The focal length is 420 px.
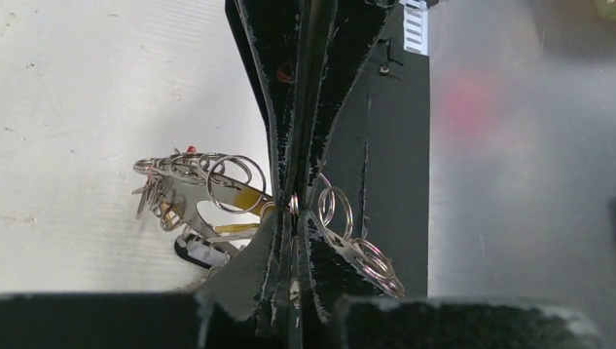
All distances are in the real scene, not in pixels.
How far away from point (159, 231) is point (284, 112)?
228 millimetres

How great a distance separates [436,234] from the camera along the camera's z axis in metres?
0.39

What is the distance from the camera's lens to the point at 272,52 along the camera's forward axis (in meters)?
0.10

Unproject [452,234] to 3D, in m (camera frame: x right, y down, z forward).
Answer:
(0.133, 0.055, 0.396)

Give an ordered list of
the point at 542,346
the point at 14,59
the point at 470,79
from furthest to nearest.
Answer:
the point at 470,79, the point at 14,59, the point at 542,346

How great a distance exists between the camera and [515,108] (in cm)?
45.9

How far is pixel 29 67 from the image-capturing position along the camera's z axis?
11.89 inches

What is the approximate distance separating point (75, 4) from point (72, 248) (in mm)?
188

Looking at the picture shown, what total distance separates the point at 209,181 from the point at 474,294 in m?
0.31

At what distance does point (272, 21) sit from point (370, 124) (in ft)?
0.98

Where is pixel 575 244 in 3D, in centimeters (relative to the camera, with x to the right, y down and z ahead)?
(28.0, 7.3, 44.5)

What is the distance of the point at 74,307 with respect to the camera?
1.31 inches

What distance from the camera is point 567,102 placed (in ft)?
1.60

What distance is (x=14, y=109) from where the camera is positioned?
29.3 centimetres

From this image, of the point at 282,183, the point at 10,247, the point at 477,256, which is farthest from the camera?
the point at 477,256

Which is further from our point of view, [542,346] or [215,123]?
[215,123]

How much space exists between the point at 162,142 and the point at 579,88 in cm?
47.6

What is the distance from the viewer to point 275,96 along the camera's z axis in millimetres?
112

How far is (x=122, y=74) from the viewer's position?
32.4cm

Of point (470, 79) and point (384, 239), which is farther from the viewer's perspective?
point (470, 79)

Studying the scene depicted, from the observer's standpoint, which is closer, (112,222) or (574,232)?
(112,222)

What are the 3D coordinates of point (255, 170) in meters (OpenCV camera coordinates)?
(-0.043, -0.004, 0.342)

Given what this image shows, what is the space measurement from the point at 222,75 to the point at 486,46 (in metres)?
0.30
